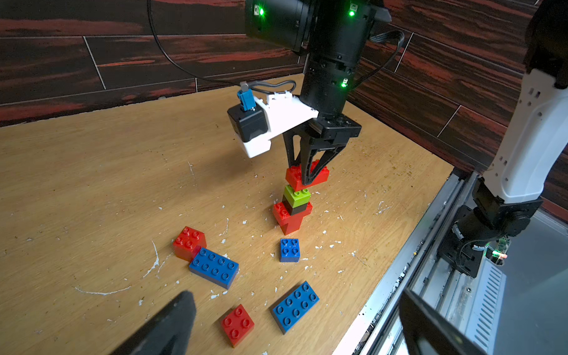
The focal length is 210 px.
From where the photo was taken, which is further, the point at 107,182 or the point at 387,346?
the point at 107,182

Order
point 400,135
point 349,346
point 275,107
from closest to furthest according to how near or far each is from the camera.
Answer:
point 275,107 → point 349,346 → point 400,135

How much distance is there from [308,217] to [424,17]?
0.676 m

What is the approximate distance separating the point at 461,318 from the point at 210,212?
45.8 centimetres

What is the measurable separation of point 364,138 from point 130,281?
654 millimetres

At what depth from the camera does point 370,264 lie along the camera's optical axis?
0.375 m

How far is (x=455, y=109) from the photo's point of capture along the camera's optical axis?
2.086ft

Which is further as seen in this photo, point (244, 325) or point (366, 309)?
point (366, 309)

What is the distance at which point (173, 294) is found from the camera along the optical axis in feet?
0.964

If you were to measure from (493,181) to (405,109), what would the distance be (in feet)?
1.581

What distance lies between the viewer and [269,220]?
1.315 ft

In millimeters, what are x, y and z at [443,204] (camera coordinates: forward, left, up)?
(522, -411, -64)

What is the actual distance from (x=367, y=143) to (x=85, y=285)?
679mm

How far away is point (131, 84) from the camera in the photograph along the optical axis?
1.818 ft

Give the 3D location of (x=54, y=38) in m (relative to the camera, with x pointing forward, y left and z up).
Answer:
(0.428, 0.445, 0.252)

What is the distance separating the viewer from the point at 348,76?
0.225 metres

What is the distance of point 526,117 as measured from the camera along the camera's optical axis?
26.8 centimetres

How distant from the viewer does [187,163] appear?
0.461 m

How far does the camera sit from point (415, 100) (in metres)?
0.710

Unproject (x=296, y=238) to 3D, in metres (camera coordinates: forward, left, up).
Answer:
(0.384, -0.024, -0.105)

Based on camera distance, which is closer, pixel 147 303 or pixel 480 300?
pixel 147 303

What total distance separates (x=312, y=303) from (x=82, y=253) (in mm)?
338

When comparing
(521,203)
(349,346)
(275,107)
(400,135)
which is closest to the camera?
(275,107)
